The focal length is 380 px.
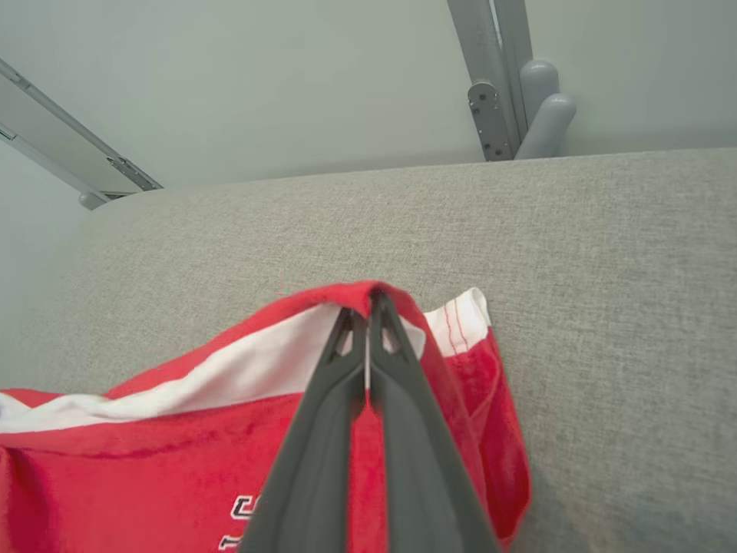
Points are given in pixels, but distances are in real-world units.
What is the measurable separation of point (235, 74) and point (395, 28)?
0.887ft

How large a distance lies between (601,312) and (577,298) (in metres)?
0.011

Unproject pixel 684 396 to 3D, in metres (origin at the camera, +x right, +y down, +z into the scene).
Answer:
(0.107, 0.041, 0.128)

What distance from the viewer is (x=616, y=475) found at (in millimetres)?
123

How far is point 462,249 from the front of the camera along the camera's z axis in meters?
0.202

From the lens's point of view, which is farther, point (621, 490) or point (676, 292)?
point (676, 292)

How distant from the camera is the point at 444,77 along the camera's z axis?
456 mm

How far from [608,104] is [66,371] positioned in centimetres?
58.5

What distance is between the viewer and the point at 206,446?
0.600 feet

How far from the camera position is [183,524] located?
0.546ft

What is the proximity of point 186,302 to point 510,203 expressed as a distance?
0.736 ft

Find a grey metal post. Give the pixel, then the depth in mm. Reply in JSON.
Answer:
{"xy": [512, 77], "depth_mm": 435}

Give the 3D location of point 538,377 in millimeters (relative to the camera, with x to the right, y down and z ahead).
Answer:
(66, 40, 150)

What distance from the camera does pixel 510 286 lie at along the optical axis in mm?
177

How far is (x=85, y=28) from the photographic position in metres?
0.568

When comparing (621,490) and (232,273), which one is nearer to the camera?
(621,490)

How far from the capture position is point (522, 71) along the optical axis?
16.70 inches

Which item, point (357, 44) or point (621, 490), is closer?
point (621, 490)
